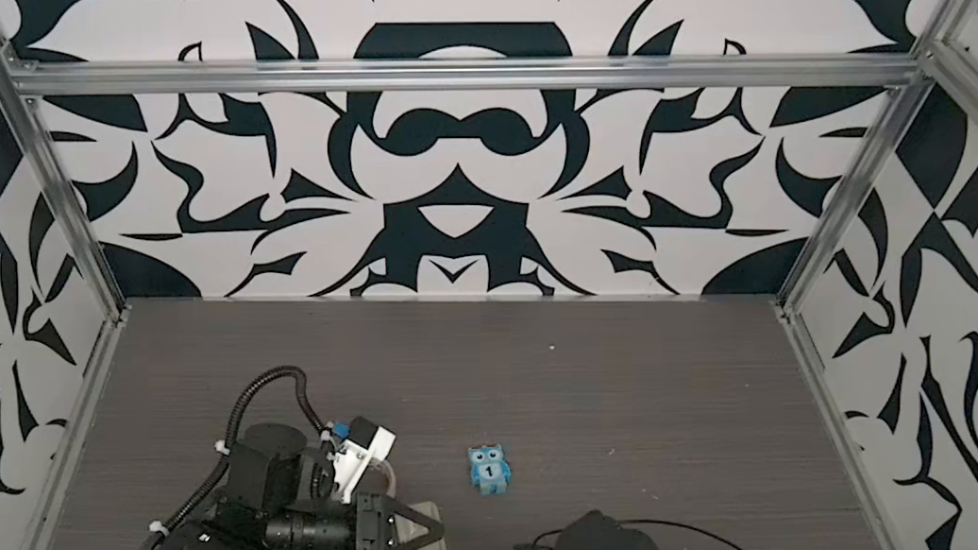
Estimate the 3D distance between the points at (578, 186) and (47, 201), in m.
0.81
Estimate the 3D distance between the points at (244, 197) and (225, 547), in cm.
67.4
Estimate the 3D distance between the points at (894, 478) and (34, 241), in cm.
128.2
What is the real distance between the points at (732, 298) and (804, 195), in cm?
20.8
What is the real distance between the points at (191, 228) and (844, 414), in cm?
108.3
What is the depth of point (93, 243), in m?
1.17
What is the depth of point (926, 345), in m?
0.95
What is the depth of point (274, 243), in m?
1.18
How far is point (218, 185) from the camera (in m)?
1.10
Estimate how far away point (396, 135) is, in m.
1.05
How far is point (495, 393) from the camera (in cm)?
111.4
